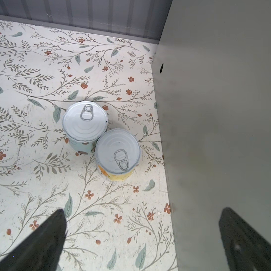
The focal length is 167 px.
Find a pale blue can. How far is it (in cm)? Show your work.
Position in the image: (84, 123)
Edge pixels: (64, 113), (100, 136)
Apparent size = sqrt((100 - 64)^2 + (136 - 113)^2) = 43 px
Real size: about 7.3 cm
Depth = focal length * real size / apparent size = 167 * 7.3 / 43 = 28.4 cm
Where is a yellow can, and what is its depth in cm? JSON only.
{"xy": [117, 151], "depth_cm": 27.5}
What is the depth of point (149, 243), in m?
0.278
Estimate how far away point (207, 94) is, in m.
0.209
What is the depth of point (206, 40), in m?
0.213
